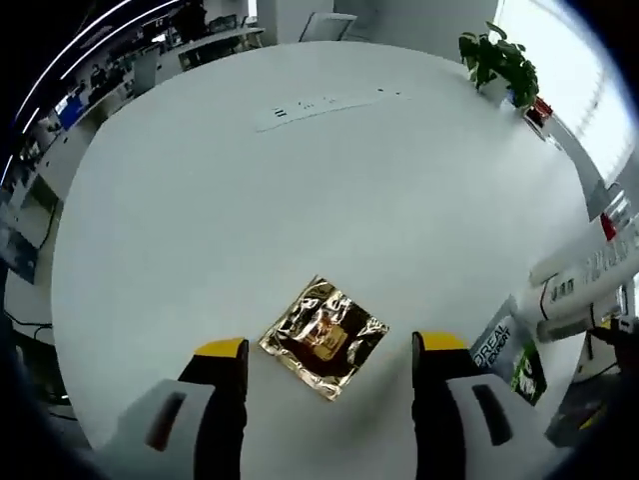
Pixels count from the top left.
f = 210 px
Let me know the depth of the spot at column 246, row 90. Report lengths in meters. 0.289
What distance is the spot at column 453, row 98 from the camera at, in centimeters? 36.1
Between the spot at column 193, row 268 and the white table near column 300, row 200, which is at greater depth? white table near column 300, row 200
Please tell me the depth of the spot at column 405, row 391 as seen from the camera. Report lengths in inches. 4.4
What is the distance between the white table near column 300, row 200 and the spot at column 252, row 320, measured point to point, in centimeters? 10.4
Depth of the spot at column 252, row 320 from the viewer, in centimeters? 13.0
